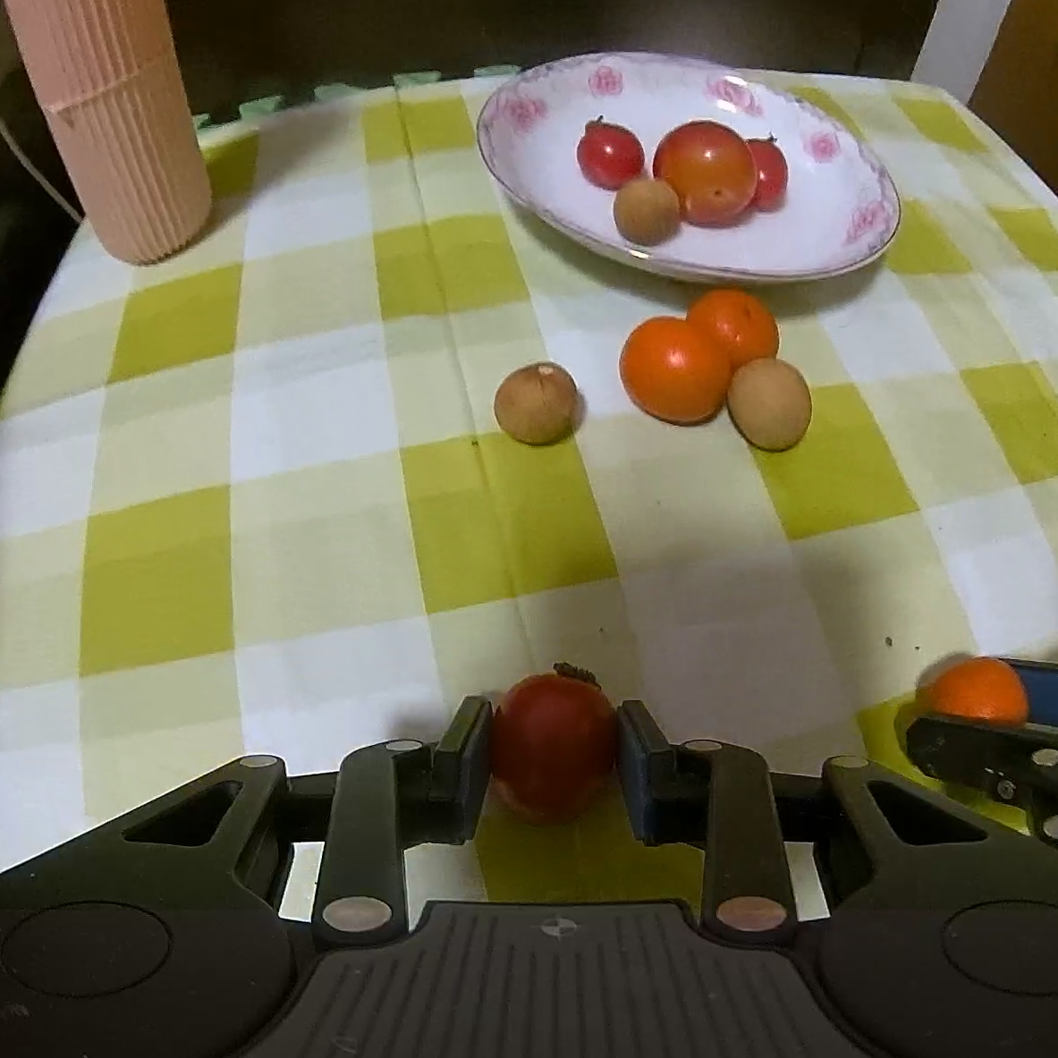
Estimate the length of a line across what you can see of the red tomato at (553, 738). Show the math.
Real size ≈ 3.3 cm
Edge pixels: (553, 672), (553, 821)
Size in the image = 821 - 672 = 149 px
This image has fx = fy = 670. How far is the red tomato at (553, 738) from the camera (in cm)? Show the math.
Distance = focal length · real size / size in the image = 670 · 3.3 / 149 = 14.8 cm
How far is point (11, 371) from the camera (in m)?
0.204
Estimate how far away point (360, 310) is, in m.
0.224
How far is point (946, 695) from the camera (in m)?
0.159
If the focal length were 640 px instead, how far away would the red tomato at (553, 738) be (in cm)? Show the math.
Distance = focal length · real size / size in the image = 640 · 3.3 / 149 = 14.2 cm
